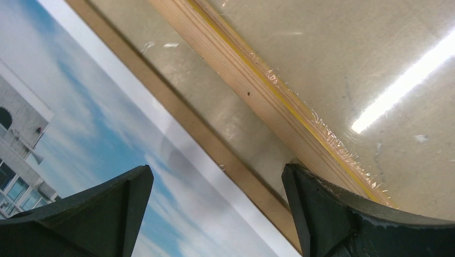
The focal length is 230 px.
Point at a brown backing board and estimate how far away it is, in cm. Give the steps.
Pixel: (264, 200)
Endpoints: (183, 126), (196, 114)
Apparent size = √((196 − 183)² + (126 − 114)²) = 18 px
Physical size ≈ 1.2 cm
Depth = focal length × physical size / apparent size = 230 × 1.2 / 18 = 15.3 cm
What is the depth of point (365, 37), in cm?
11.9
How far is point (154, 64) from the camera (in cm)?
14.7
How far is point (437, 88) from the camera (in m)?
0.12
